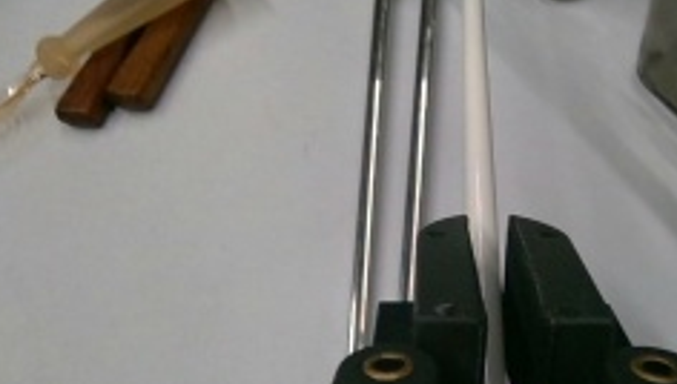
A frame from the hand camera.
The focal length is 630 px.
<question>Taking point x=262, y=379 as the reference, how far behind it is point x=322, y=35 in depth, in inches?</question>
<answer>approximately 2.8 inches</answer>
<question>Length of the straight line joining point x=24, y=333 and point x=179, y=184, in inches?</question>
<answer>approximately 2.6 inches</answer>
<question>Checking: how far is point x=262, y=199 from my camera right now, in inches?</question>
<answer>approximately 8.3 inches</answer>
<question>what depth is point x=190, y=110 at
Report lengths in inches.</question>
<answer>approximately 9.6 inches</answer>
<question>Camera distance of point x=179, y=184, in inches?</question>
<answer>approximately 8.8 inches</answer>
